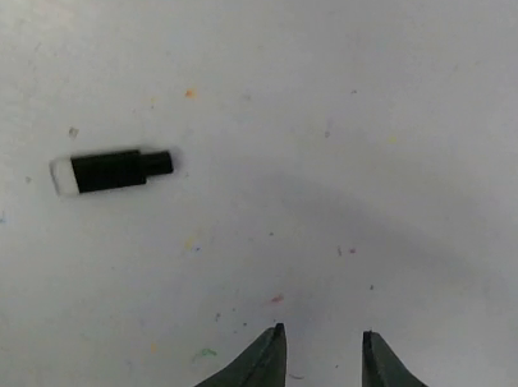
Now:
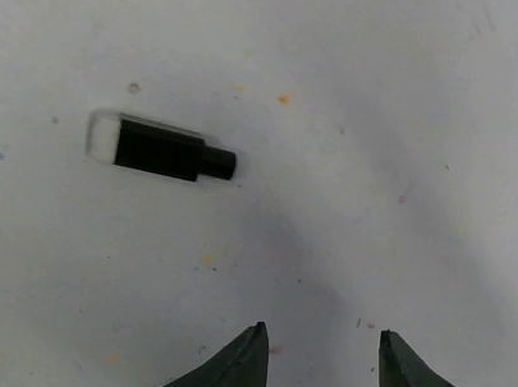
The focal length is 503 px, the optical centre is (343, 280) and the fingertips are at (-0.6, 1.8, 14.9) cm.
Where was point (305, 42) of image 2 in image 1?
[185, 43]
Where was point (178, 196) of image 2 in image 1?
[140, 200]
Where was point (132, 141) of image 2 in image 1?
[84, 171]
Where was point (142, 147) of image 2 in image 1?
[94, 173]
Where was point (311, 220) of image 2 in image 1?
[256, 179]
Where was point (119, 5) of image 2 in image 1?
[35, 74]
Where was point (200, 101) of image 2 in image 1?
[125, 122]
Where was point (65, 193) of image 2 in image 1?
[58, 230]
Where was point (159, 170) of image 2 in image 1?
[114, 185]
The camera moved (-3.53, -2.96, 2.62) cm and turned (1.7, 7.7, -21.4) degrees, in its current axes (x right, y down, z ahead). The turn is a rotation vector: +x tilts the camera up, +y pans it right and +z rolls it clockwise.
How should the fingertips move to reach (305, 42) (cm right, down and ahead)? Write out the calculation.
Same point in image 1: (185, 43)
Lens distortion: small
Corrected for the turn = (185, 43) rotated by (-1.7, -7.7, 21.4) degrees = (211, -3)
Parallax in x = 211 - 305 = -94 px
Pixels from centre = 211 - 343 = -132 px
Depth = (focal length × move right - pixels from centre × move ahead) / parallax = (503 × (-3.53) - (-132) × 2.62) / (-94) = (-1775.59 - (-345.84)) / (-94) = -1429.75 / (-94) = 15.2 cm
Right of the camera = (x - centre x) × depth / focal length = (305 - 343) × 15.2 / 503 = -1.1 cm
Down from the camera = (y - centre y) × depth / focal length = (42 - 280) × 15.2 / 503 = -7.2 cm
From the fingertips = (right, down, depth) - fingertips = (-1.1, -7.2, 15.2) - (-0.6, 1.8, 14.9) = (-0.5, -9.0, 0.3) cm
If I closed now, would that point be between the fingertips? no
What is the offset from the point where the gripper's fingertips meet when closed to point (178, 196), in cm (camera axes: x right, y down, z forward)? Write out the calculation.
Same point in image 1: (140, 200)
Lens distortion: small
Corrected for the turn = (140, 200) rotated by (-1.7, -7.7, 21.4) degrees = (104, 125)
Parallax in x = 104 - 178 = -74 px
Pixels from centre = 104 - 343 = -239 px
Depth = (focal length × move right - pixels from centre × move ahead) / parallax = (503 × (-3.53) - (-239) × 2.62) / (-74) = (-1775.59 - (-626.18)) / (-74) = -1149.41 / (-74) = 15.5 cm
Right of the camera = (x - centre x) × depth / focal length = (178 - 343) × 15.5 / 503 = -5.1 cm
Down from the camera = (y - centre y) × depth / focal length = (196 - 280) × 15.5 / 503 = -2.6 cm
From the fingertips = (right, down, depth) - fingertips = (-5.1, -2.6, 15.5) - (-0.6, 1.8, 14.9) = (-4.5, -4.4, 0.6) cm
If I closed now, would that point be between the fingertips? no
